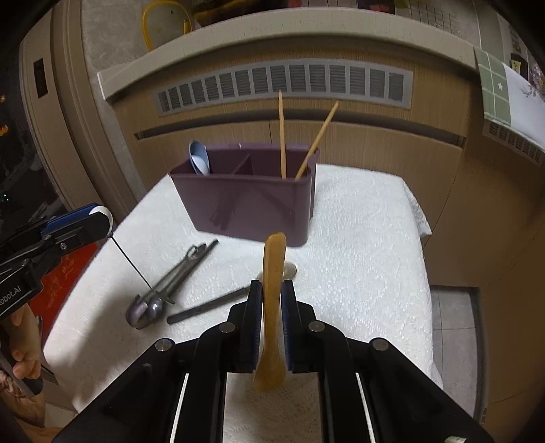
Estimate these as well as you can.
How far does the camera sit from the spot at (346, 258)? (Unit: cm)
I'd estimate 25.2 centimeters.
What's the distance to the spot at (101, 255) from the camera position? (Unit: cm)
Close to 30.3 centimeters.
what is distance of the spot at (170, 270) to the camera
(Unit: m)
The camera is 0.265 meters from the spot at (170, 270).
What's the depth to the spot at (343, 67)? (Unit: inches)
Depth: 10.9 inches.
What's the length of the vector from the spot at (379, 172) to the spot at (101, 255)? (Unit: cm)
Around 58.8 centimeters.
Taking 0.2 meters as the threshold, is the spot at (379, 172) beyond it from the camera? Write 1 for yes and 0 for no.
1
